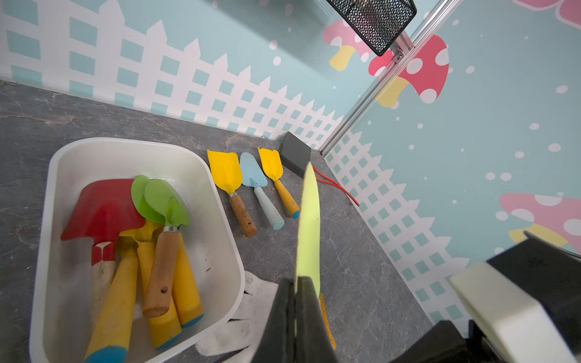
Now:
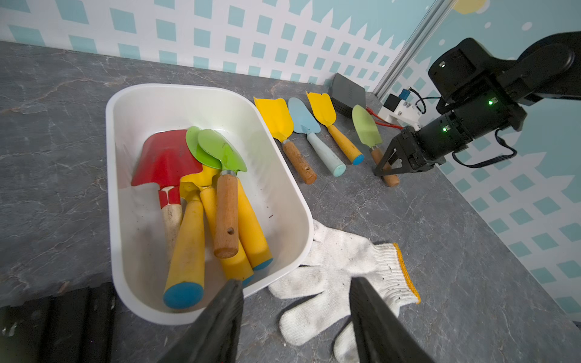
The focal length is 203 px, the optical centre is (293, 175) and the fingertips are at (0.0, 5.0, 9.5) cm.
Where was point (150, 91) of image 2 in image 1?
[102, 145]
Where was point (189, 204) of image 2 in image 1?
[124, 260]
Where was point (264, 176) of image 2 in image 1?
[206, 229]
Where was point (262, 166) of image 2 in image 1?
[205, 218]
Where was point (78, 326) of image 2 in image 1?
out of view
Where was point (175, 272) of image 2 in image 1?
[99, 336]
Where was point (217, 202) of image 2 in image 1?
[155, 259]
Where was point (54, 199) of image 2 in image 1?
out of view
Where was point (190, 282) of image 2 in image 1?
[115, 346]
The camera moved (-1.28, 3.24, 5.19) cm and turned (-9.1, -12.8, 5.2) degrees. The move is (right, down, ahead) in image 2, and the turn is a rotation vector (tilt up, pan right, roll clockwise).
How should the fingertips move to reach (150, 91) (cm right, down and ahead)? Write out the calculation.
Match in image 1: (102, 145)
Lens distortion: small, but non-square pixels can throw off triangulation
Depth by eye ~ 23.6 cm
Right of the camera ~ -16.6 cm
Down from the camera ~ -9.2 cm
Offset = (right, down, depth) - fingertips = (-16.6, -9.2, 23.6) - (0.0, 5.0, 9.5) = (-16.6, -14.2, 14.1) cm
Between the fingers? no
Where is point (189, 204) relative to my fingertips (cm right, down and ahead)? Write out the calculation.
Match in image 1: (124, 260)
Lens distortion: small, but non-square pixels can throw off triangulation
Depth by eye ~ 21.2 cm
Right of the camera = (x - centre x) * depth / focal length = (189 - 293) * 21.2 / 203 = -10.9 cm
Down from the camera = (y - centre y) * depth / focal length = (204 - 175) * 21.2 / 203 = 3.0 cm
Offset = (right, down, depth) - fingertips = (-10.9, 3.0, 21.2) - (0.0, 5.0, 9.5) = (-10.9, -2.0, 11.7) cm
Between the fingers? no
